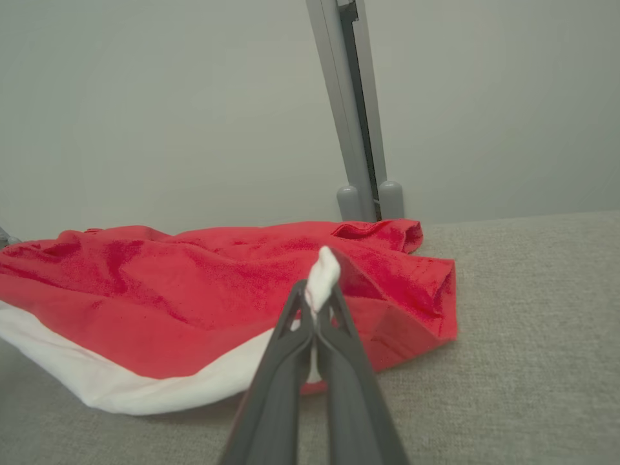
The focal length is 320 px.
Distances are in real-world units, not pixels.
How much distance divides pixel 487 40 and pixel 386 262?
38.9 cm

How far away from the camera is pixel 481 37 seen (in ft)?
1.324

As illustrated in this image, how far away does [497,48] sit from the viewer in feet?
1.332

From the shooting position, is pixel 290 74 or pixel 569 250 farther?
pixel 290 74

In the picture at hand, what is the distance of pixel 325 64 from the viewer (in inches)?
18.31

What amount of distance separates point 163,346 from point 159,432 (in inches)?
1.68

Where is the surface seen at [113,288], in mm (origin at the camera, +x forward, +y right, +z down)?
(208, -132, 37)

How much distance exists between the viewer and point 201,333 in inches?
6.66

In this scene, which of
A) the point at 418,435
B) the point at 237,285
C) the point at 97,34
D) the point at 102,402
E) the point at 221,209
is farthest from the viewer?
the point at 221,209

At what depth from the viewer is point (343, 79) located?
18.73 inches

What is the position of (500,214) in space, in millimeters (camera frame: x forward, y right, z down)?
(545, 323, -31)

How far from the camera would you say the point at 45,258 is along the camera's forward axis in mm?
212

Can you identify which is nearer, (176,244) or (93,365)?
(93,365)

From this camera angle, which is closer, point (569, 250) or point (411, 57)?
point (569, 250)

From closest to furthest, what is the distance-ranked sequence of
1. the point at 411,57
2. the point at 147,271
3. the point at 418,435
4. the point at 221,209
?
the point at 418,435, the point at 147,271, the point at 411,57, the point at 221,209

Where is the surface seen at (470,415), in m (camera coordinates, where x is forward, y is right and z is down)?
(0.125, 0.066, 0.075)

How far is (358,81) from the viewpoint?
1.574 feet

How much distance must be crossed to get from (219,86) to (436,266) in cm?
47.4

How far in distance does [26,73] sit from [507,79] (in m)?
0.777

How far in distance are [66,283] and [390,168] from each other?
0.468m

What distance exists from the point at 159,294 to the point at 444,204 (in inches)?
19.55

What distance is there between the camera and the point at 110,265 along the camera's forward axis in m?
0.219

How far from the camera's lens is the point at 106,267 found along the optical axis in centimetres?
21.7
